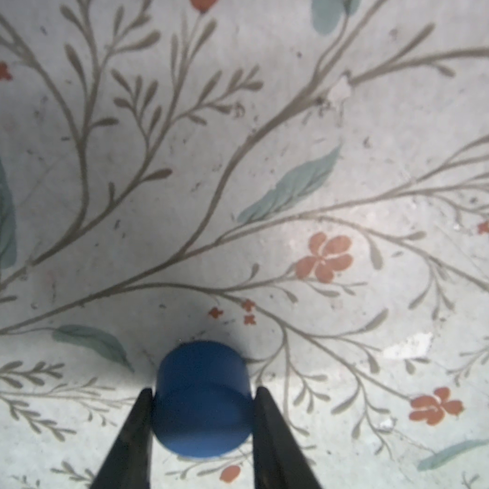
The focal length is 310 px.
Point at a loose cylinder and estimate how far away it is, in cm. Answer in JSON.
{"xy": [202, 373], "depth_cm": 8.8}
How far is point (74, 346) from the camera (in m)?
0.097
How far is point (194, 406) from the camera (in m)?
0.086
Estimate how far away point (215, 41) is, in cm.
6.6
